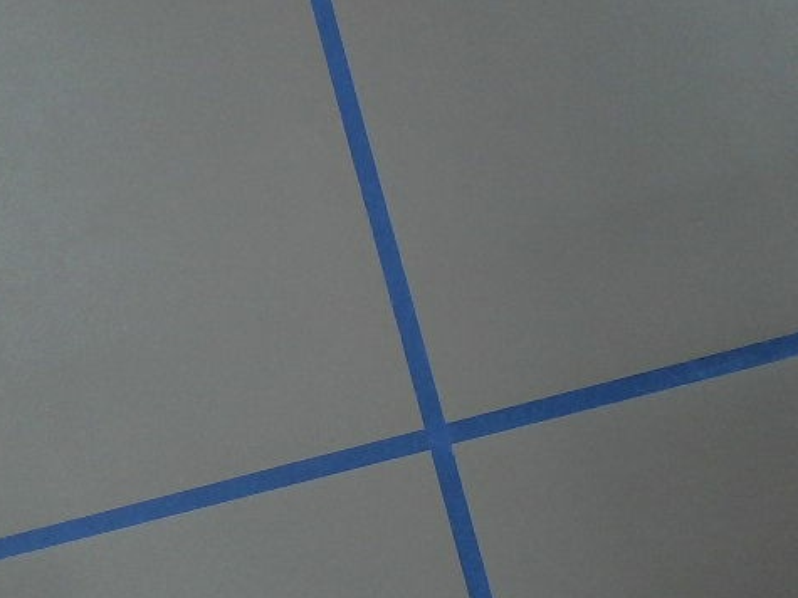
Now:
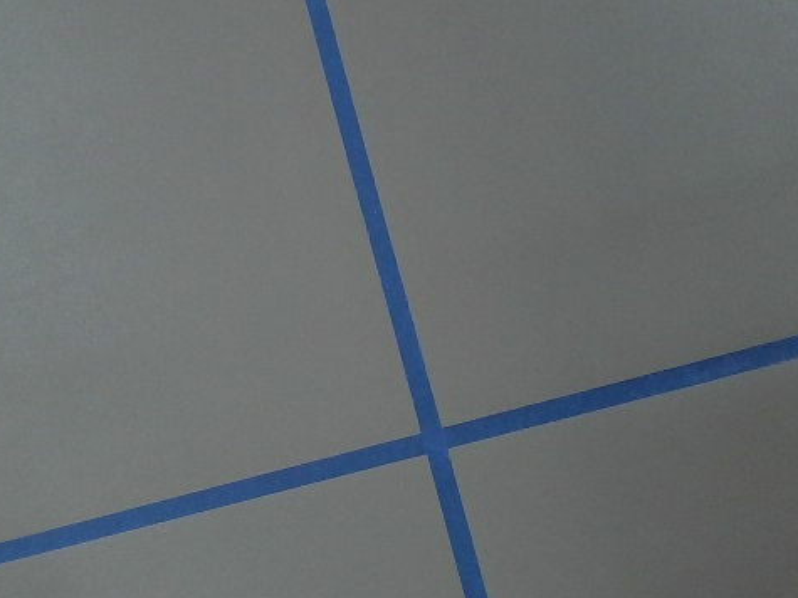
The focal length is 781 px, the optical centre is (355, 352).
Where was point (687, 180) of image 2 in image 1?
[692, 176]
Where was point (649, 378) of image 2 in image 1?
[653, 374]
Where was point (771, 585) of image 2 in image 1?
[775, 581]
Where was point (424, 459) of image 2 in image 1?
[427, 455]
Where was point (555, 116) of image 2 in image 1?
[559, 112]
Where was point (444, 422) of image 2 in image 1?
[447, 418]
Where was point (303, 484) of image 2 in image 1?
[305, 480]
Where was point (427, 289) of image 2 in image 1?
[430, 285]
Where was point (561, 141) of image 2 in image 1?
[566, 137]
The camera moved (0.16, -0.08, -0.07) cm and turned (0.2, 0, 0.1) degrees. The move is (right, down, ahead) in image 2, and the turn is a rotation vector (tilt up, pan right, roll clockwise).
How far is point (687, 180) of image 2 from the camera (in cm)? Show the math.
Same point in image 1: (692, 176)
Lens distortion: small
Without the rotation = (692, 176) rotated by (-0.2, 0, -0.1) degrees = (691, 178)
Parallax in x = 691 - 687 = 4 px, too small to triangulate
Depth ≈ 36.1 cm
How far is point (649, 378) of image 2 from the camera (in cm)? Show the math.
Same point in image 1: (653, 374)
Lens distortion: small
Without the rotation = (653, 374) rotated by (-0.2, 0, -0.1) degrees = (653, 376)
Parallax in x = 653 - 649 = 4 px, too small to triangulate
Depth ≈ 35.6 cm
